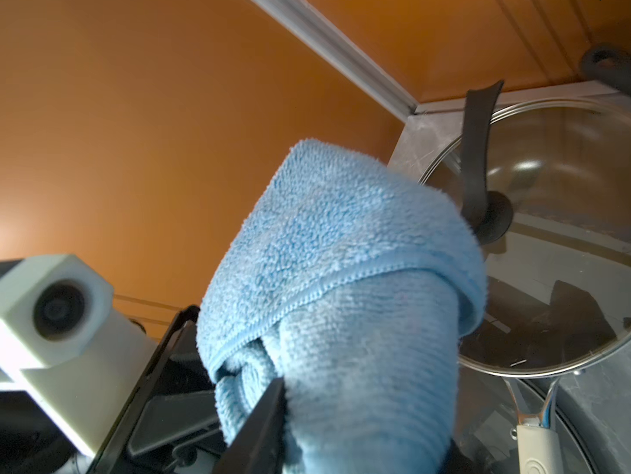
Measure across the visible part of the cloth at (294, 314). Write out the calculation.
Physical span: about 9.0 cm
Endpoints: (207, 292), (457, 357)
Span in the image = sqrt((457 - 207)^2 + (357 - 292)^2) = 258 px
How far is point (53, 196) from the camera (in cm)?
49.9
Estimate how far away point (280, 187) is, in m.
0.113
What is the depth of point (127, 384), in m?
0.148
